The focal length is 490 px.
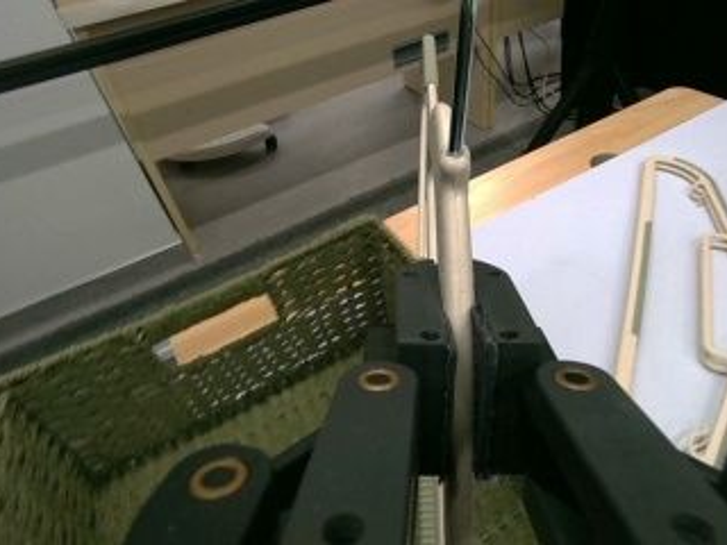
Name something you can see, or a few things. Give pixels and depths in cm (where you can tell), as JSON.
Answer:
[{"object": "cream hanger", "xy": [450, 214]}, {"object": "green woven basket", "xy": [85, 403], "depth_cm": 32.7}]

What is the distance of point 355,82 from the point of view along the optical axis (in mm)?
1520

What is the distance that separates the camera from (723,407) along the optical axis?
32.5 cm

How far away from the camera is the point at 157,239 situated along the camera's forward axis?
4.778 ft

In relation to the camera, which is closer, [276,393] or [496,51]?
[276,393]

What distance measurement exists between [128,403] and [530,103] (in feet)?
6.324

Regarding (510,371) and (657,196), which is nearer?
(510,371)

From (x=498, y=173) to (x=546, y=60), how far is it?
1.543 meters

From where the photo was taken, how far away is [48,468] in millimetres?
310

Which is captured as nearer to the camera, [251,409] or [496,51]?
[251,409]

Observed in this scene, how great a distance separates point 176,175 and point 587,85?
4.871ft

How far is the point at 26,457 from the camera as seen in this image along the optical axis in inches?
11.41

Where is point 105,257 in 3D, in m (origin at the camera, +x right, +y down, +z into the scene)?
(-0.710, -0.041, 1.408)

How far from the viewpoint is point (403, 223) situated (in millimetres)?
570

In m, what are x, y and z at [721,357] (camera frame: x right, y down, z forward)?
(0.271, 0.065, 0.353)

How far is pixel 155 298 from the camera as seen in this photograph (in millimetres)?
1435

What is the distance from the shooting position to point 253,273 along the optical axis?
0.335 meters

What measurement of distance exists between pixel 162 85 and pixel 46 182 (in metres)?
0.365
